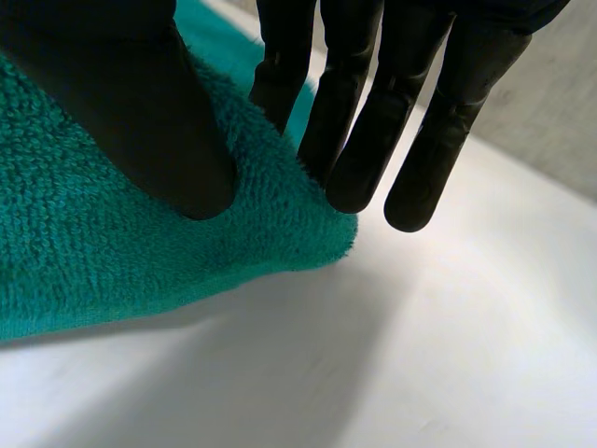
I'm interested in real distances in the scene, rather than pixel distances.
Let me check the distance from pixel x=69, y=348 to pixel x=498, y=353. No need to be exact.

Roughly 19 centimetres in a straight line.

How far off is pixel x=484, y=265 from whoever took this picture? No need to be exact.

I'd estimate 25 centimetres.

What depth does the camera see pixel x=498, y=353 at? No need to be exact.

Looks like 19 centimetres.

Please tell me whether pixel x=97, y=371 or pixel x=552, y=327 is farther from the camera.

My answer is pixel x=552, y=327.

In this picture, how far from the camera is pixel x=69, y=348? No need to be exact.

That's 12 centimetres.

